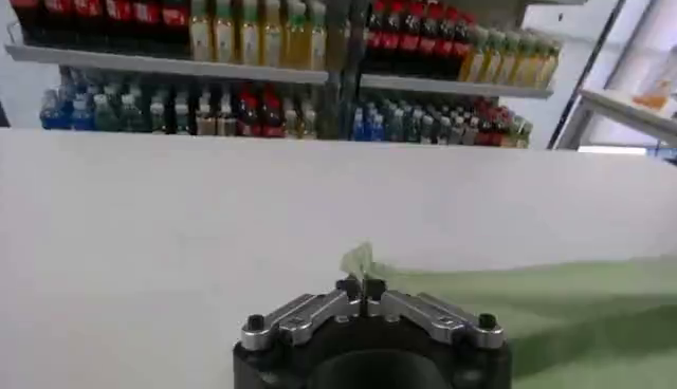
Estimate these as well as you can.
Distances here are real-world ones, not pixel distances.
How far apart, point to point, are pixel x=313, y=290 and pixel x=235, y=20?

105.0 centimetres

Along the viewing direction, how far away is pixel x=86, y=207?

33.7 centimetres

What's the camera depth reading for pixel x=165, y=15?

100.2 centimetres

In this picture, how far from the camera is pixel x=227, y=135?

121.6 centimetres

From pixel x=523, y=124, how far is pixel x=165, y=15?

146.4 centimetres

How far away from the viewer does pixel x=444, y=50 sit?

127.5 centimetres

